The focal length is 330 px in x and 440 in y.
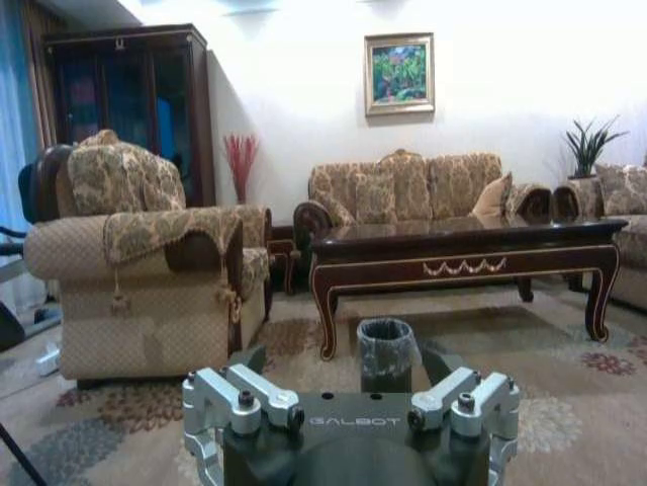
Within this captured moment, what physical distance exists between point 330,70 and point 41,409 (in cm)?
327.9

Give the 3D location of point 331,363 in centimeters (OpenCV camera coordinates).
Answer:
(2.0, 48.7, 178.6)

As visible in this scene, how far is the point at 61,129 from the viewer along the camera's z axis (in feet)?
11.238

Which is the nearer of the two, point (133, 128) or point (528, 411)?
point (528, 411)

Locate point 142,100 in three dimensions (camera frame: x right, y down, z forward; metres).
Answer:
(-1.929, -1.122, 3.395)

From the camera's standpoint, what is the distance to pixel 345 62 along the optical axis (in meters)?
3.676

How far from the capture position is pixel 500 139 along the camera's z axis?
368.8cm

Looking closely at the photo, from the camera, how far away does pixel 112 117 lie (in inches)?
134.53

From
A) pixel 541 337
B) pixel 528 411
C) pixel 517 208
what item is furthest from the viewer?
pixel 517 208

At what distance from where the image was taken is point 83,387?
5.607 feet

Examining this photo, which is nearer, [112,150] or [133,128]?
[112,150]

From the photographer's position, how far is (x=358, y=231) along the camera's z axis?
7.141ft

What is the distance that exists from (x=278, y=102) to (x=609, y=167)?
3077 mm

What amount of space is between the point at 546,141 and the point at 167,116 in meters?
4.173

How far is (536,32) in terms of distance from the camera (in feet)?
11.714

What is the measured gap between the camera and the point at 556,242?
174.3 cm

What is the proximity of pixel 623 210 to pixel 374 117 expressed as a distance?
2291 mm

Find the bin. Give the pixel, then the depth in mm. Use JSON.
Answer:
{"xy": [386, 349], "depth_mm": 1256}
